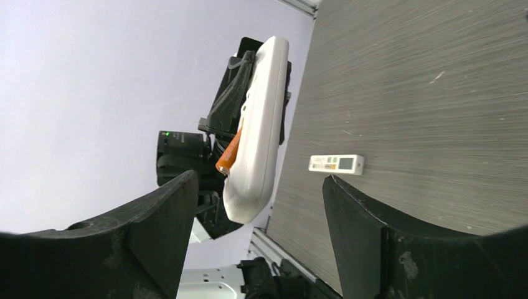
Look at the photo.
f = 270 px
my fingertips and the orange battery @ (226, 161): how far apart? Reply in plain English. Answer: The orange battery @ (226, 161) is 2.5cm away.
